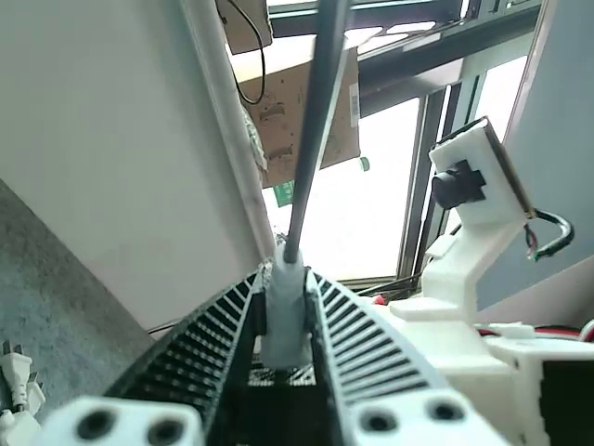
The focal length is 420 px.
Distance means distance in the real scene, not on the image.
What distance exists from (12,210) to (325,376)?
498 millimetres

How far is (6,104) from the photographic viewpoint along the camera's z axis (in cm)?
40.0

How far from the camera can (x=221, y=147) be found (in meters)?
0.54

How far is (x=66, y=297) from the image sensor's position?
533 mm

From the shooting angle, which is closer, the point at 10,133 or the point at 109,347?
the point at 10,133

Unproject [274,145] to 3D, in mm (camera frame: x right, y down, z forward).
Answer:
(-34, -119, 629)

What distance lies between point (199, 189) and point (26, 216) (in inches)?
7.95

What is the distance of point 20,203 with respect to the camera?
1.581 feet

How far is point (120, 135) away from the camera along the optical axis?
471 millimetres

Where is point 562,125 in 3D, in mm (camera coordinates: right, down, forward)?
(529, -196, 837)

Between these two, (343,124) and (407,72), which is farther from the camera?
(407,72)

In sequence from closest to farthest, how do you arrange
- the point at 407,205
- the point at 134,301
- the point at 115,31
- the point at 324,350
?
the point at 324,350 < the point at 115,31 < the point at 134,301 < the point at 407,205

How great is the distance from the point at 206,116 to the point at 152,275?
0.908 feet

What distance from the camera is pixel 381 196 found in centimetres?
125.7

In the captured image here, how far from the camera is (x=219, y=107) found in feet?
1.56

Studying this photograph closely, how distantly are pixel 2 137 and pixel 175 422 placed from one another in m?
0.46

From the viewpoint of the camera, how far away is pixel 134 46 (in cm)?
41.7
